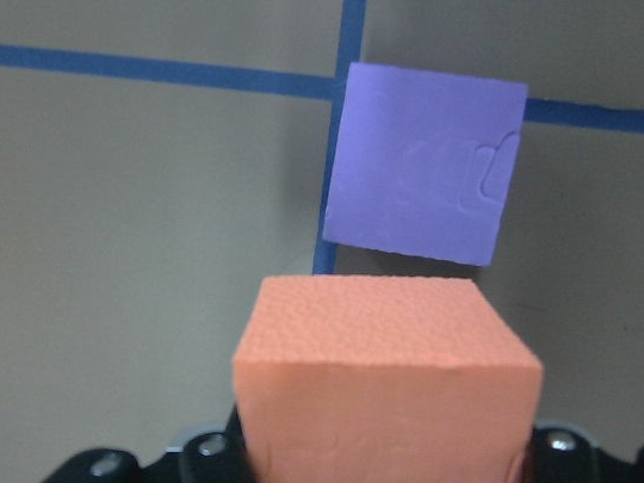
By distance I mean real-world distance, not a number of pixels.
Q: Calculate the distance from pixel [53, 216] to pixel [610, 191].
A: Roughly 24.5 centimetres
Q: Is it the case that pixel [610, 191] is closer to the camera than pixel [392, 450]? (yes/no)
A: No
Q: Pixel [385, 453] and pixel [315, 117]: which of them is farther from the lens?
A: Pixel [315, 117]
